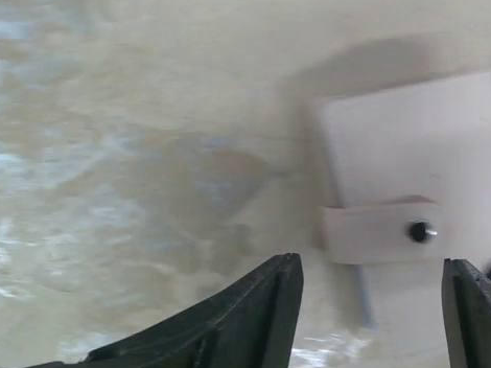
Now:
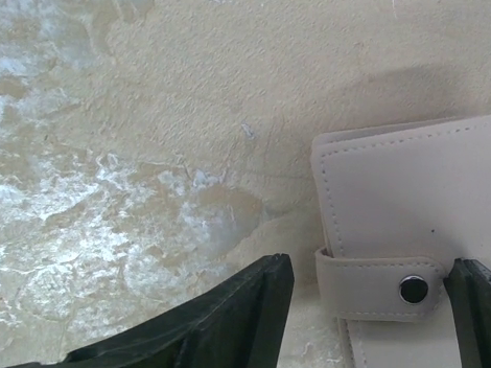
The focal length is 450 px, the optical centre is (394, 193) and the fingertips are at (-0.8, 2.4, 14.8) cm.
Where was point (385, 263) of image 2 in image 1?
[390, 209]
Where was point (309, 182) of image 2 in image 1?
[309, 144]
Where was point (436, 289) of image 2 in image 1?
[439, 228]
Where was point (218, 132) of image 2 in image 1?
[222, 97]
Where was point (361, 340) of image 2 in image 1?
[370, 283]
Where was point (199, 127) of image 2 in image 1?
[202, 92]
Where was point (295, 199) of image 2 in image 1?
[297, 161]
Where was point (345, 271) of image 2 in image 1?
[352, 220]
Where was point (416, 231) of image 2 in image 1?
[416, 177]
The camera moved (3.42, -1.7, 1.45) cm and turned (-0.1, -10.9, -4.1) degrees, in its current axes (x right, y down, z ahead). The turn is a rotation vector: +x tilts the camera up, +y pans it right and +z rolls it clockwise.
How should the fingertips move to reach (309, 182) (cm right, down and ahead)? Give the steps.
In image 1: (309, 144)
Lens distortion: small
Without the rotation = (309, 144) rotated by (0.1, 10.9, 4.1) degrees = (399, 141)
Shift in x = 399 − 309 = 90 px
Pixels from centre = 399 − 394 = 5 px
Depth = (focal length × move right − pixels from centre × move ahead) / shift = (450 × 3.42 − 5 × 1.45) / 90 = (1539 − 7.25) / 90 = 1531.75 / 90 = 17.0 cm
Right of the camera = (x − centre x) × depth / focal length = (309 − 394) × 17.0 / 450 = -3.2 cm
Down from the camera = (y − centre y) × depth / focal length = (182 − 193) × 17.0 / 450 = -0.4 cm
From the fingertips = (right, down, depth) − fingertips = (-3.2, -0.4, 17.0) − (-0.8, 2.4, 14.8) = (-2.4, -2.8, 2.2) cm
Would the fingertips close on that exact spot? no
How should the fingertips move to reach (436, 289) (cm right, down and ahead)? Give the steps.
In image 1: (439, 228)
Lens distortion: small
Without the rotation = (439, 228) rotated by (0.1, 10.9, 4.1) degrees = (525, 235)
Shift in x = 525 − 436 = 89 px
Pixels from centre = 525 − 394 = 131 px
Depth = (focal length × move right − pixels from centre × move ahead) / shift = (450 × 3.42 − 131 × 1.45) / 89 = (1539 − 189.95) / 89 = 1349.05 / 89 = 15.2 cm
Right of the camera = (x − centre x) × depth / focal length = (436 − 394) × 15.2 / 450 = 1.4 cm
Down from the camera = (y − centre y) × depth / focal length = (289 − 193) × 15.2 / 450 = 3.2 cm
From the fingertips = (right, down, depth) − fingertips = (1.4, 3.2, 15.2) − (-0.8, 2.4, 14.8) = (2.2, 0.8, 0.4) cm
Would the fingertips close on that exact spot? maybe
